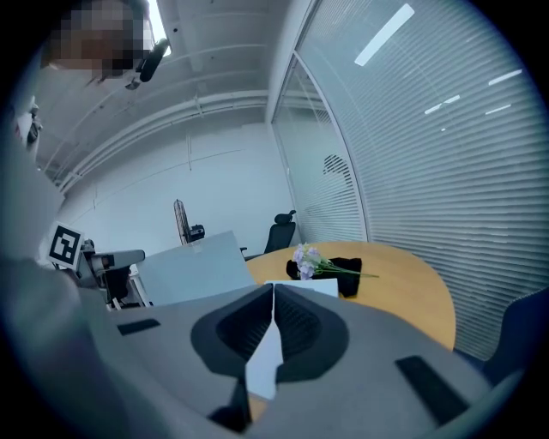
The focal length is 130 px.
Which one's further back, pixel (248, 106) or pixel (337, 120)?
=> Pixel (248, 106).
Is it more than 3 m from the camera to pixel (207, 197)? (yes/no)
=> No.
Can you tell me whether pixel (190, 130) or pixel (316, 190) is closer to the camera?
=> Pixel (316, 190).
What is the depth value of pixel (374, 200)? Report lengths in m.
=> About 0.60 m.
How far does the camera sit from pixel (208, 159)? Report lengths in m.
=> About 1.73 m.
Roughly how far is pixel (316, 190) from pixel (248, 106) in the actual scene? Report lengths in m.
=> About 1.70 m.
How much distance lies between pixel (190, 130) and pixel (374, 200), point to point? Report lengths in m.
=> About 2.66 m.
